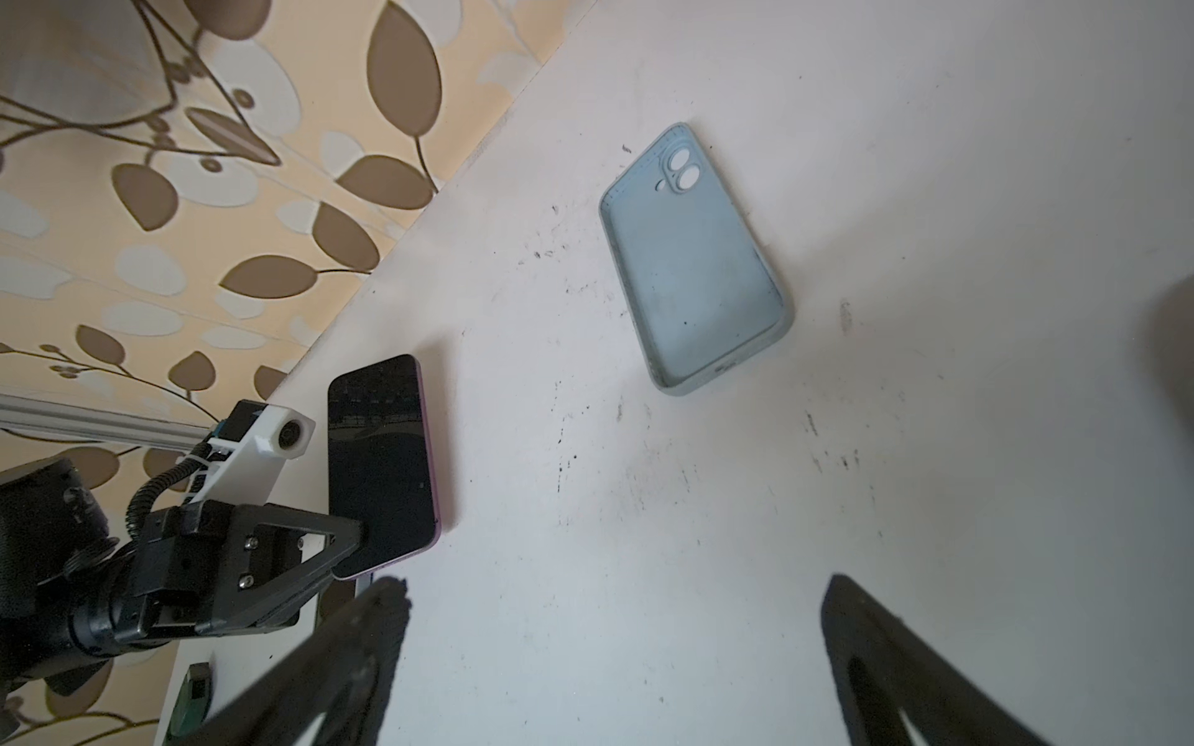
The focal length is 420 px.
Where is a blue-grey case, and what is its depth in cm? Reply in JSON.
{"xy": [711, 309], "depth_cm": 21.4}
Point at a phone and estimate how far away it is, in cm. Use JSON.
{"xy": [379, 444], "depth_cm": 31.8}
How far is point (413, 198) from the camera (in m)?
0.54
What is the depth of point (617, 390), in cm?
23.8
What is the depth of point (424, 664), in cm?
27.0
